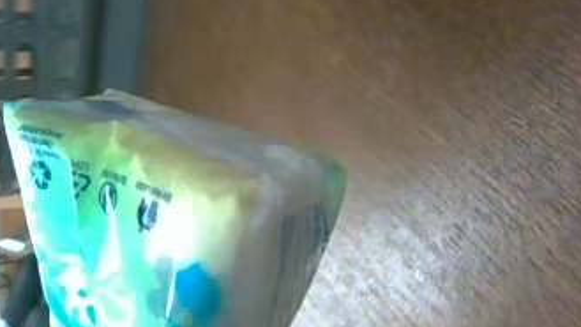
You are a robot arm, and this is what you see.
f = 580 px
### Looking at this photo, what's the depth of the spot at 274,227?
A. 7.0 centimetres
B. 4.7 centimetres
A

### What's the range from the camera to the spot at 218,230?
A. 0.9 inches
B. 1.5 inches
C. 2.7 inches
C

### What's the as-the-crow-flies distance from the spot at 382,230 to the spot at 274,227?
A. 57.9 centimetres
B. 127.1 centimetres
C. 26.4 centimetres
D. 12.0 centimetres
D

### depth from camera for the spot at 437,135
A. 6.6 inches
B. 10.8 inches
A

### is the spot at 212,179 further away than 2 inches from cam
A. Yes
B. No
A

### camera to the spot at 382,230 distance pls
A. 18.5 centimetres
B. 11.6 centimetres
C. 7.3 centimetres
A

